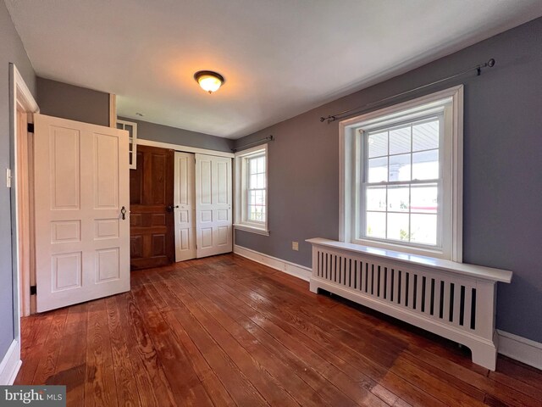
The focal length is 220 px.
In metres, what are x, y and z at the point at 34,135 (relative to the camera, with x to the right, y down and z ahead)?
(-2.38, -0.69, 2.26)

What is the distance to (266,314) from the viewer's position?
2.33 metres

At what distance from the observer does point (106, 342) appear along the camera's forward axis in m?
1.87

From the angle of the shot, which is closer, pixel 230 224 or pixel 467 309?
pixel 467 309

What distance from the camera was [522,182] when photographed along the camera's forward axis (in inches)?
66.0

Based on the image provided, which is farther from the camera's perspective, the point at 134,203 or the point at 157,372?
the point at 134,203

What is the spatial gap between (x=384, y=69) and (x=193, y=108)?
2.46m

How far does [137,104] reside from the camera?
312 centimetres

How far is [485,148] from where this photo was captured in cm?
183

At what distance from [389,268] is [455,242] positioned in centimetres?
58

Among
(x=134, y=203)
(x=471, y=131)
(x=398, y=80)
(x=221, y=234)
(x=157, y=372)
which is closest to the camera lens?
(x=157, y=372)

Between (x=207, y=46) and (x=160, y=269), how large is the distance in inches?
132

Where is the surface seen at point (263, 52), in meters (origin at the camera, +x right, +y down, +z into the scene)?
(-0.06, -1.34, 2.01)

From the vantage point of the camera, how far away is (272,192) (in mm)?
3971

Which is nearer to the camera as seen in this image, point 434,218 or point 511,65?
point 511,65

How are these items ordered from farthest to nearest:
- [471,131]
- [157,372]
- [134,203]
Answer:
[134,203], [471,131], [157,372]

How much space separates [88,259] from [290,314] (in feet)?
7.75

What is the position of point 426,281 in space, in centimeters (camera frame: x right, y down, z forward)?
(135, 67, 195)

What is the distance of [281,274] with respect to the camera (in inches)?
140

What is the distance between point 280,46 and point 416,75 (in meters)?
1.38

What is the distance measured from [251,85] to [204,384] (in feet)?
9.13

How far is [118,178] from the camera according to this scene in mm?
2768

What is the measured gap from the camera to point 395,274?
2.15m
